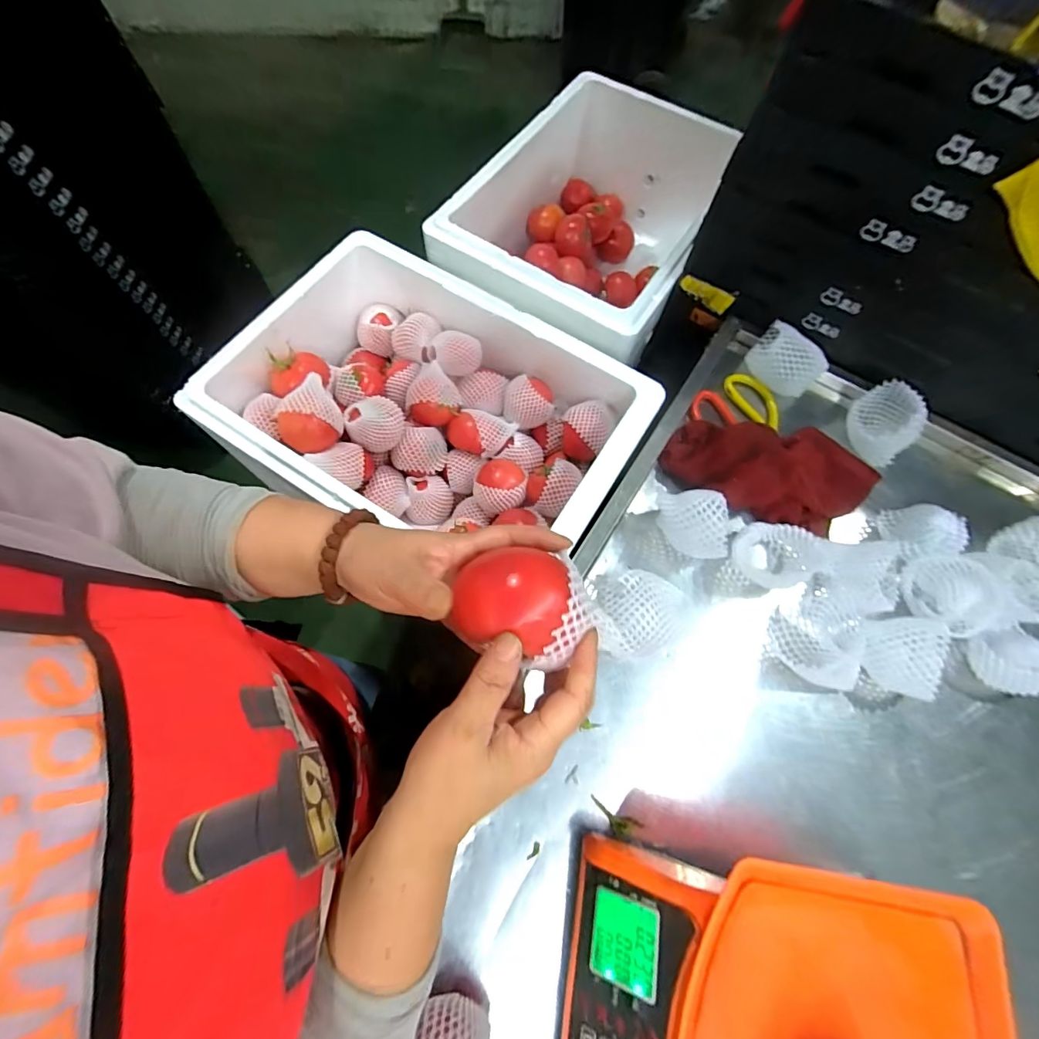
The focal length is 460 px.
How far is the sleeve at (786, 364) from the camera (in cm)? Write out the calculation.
Edges: (758, 339), (813, 384)
Actual size ≈ 9.2 cm
Size in the image = √((813 − 758)² + (384 − 339)²) = 71 px
Depth = focal length × actual size / size in the image = 460 × 9.2 / 71 = 59.6 cm
